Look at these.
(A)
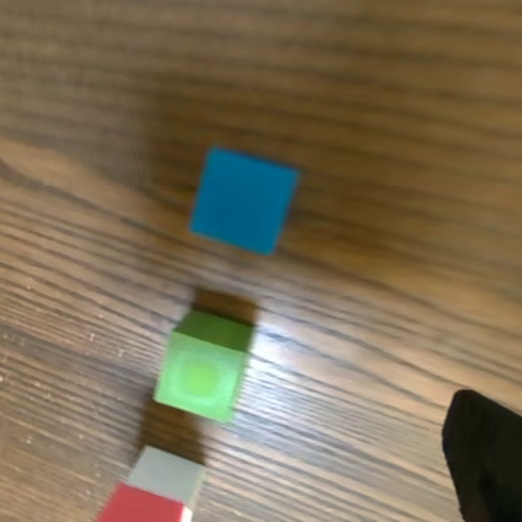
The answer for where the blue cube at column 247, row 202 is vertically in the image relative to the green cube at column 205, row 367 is up.
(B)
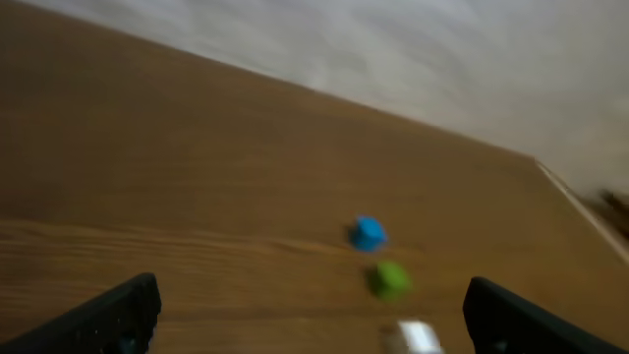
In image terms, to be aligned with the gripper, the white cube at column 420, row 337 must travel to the left.
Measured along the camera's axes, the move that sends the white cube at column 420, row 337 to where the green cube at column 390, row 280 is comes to 1.9cm to the left, 4.1cm up and 3.2cm forward.
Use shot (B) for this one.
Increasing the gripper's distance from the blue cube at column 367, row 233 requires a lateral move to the left.
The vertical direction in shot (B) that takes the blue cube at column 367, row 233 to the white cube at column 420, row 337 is down.
